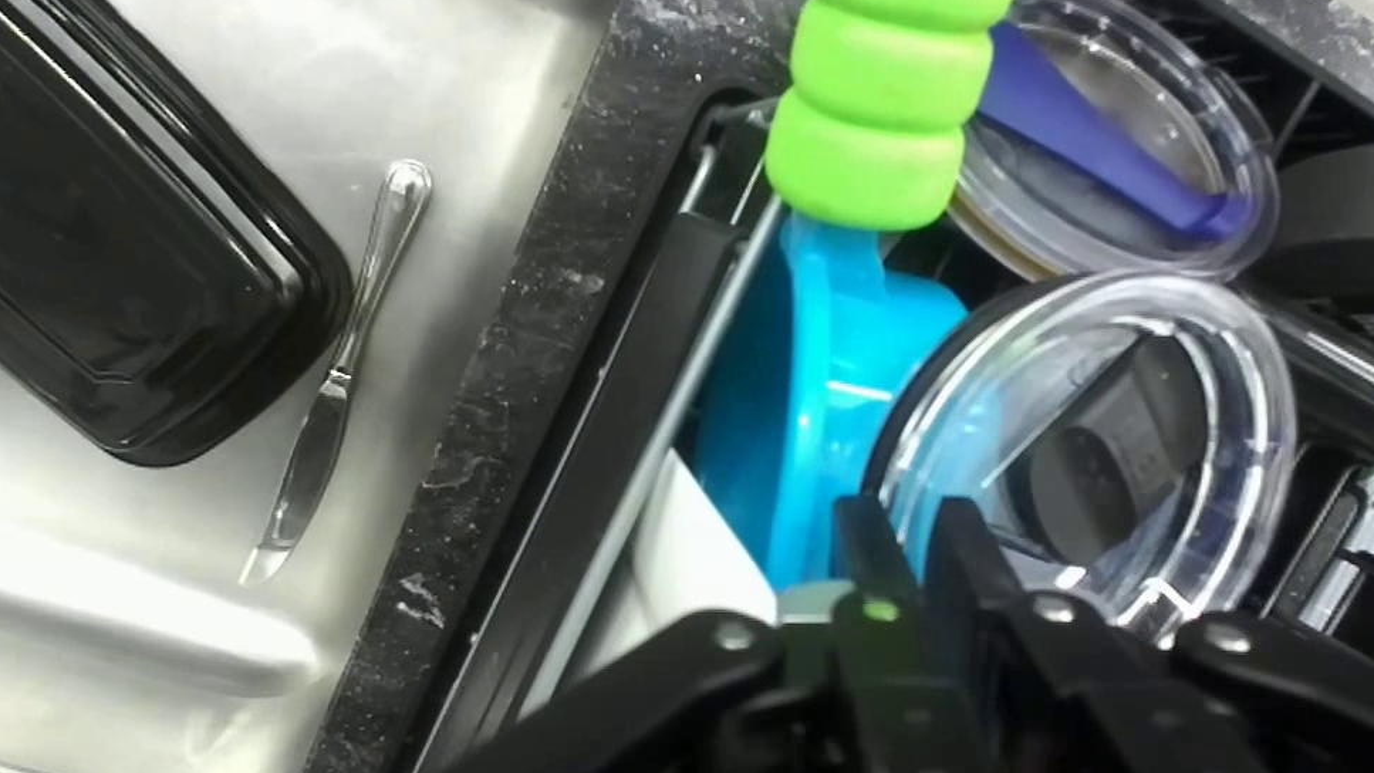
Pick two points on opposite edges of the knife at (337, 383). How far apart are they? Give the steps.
True span ≈ 22.6 cm
Edge pixels: (269, 577), (416, 164)
Apparent span = sqrt((416 - 269)^2 + (577 - 164)^2) = 438 px
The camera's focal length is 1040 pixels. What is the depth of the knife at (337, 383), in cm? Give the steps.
Distance from the camera = focal length * true span / apparent span = 1040 * 22.6 / 438 = 53.7 cm
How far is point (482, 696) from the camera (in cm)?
30.5
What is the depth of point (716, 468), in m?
0.23
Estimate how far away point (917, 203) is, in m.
0.20
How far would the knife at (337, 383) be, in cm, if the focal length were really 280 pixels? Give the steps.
Distance from the camera = focal length * true span / apparent span = 280 * 22.6 / 438 = 14.4 cm
